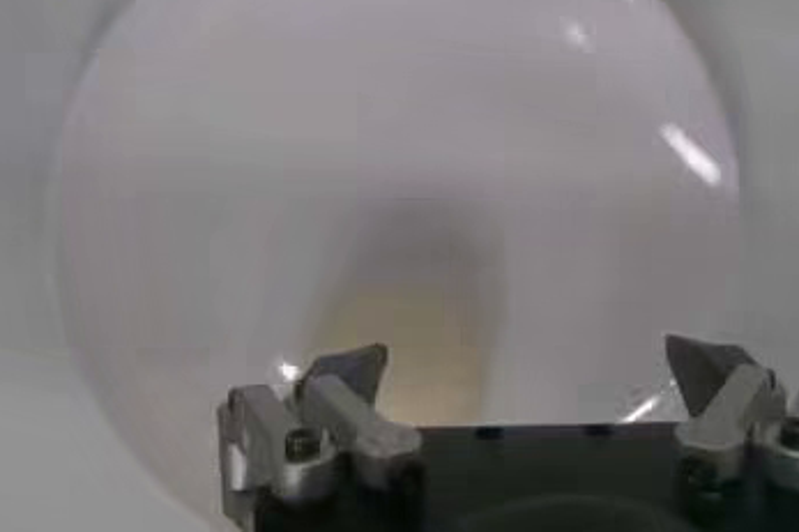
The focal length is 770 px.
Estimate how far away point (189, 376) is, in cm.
34.5
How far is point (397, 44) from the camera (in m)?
0.370
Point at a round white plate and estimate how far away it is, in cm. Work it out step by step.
Location: (399, 150)
Endpoints: (61, 249), (714, 99)
Size in pixels = sqrt((714 - 61)^2 + (249 - 99)^2) = 670 px
Real size: about 31.1 cm
Depth = focal length * real size / size in pixels = 770 * 31.1 / 670 = 35.7 cm
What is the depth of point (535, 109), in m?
0.380
